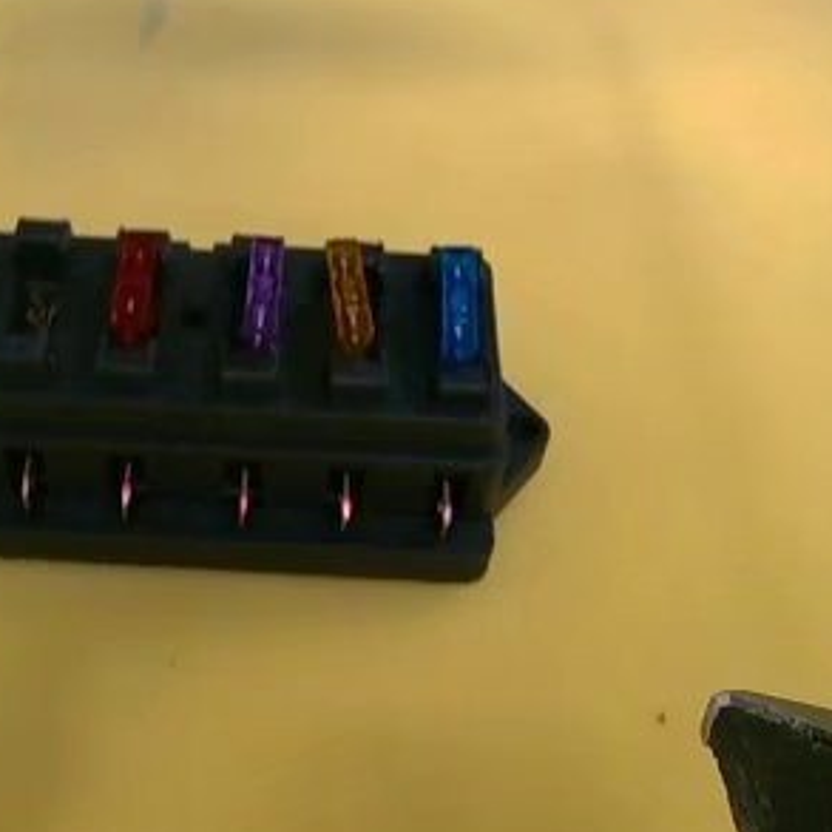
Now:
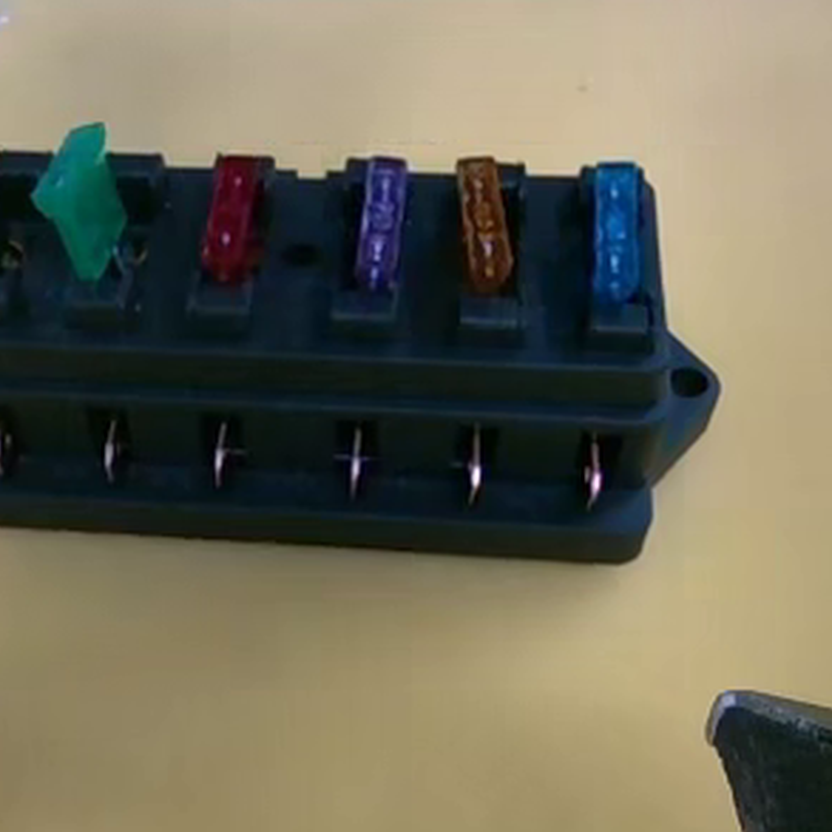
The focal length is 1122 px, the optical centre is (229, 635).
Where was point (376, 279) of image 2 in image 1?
[259, 343]
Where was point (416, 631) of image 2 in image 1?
[298, 644]
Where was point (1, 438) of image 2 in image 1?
out of view
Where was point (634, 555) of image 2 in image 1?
[480, 575]
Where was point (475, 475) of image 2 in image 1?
[346, 509]
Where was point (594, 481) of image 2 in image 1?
[446, 513]
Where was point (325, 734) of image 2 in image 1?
[216, 732]
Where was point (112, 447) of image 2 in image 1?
[28, 481]
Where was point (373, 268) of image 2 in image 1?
[257, 333]
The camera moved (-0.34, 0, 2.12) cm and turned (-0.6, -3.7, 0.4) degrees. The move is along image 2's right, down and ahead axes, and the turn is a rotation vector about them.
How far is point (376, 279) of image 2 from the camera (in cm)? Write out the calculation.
In image 1: (259, 343)
Lens distortion: small
With the camera's turn undone = (259, 343) rotated by (0.6, 3.7, -0.4) degrees = (330, 329)
Parallax in y = 329 - 279 = 50 px
Pixels from centre = 329 - 635 = -306 px
Depth = (focal length * move down - pixels from centre * move ahead) / parallax = (1122 * 0 - (-306) * 2.12) / 50 = (0 - (-648.72)) / 50 = 648.72 / 50 = 13.0 cm
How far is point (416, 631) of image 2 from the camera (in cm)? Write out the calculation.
In image 1: (298, 644)
Lens distortion: small
With the camera's turn undone = (298, 644) rotated by (0.6, 3.7, -0.4) degrees = (371, 632)
Parallax in x = 371 - 416 = -45 px
Pixels from centre = 371 - 229 = 142 px
Depth = (focal length * move right - pixels from centre * move ahead) / parallax = (1122 * (-0.34) - 142 * 2.12) / (-45) = (-381.48 - 301.04) / (-45) = -682.52 / (-45) = 15.2 cm
